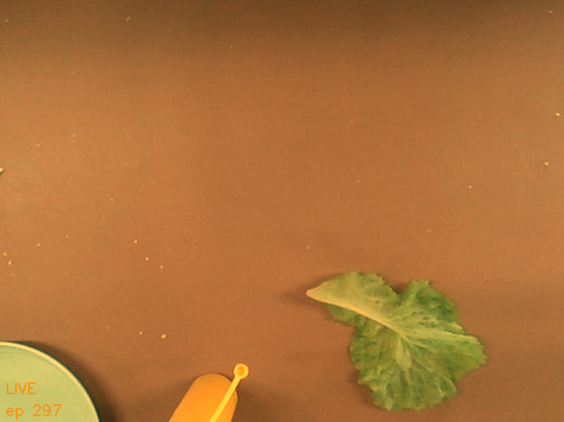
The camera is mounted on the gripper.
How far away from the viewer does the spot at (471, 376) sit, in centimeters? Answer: 51.0
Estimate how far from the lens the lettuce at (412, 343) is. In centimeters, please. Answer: 49.1
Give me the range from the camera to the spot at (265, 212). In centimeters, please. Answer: 51.5
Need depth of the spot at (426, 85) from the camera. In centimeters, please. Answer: 51.3
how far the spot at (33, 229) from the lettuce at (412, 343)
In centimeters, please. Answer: 37.7
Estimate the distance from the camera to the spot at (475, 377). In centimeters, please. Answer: 51.0
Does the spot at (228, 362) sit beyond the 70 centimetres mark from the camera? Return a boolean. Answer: false
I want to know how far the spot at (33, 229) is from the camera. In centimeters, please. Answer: 51.9
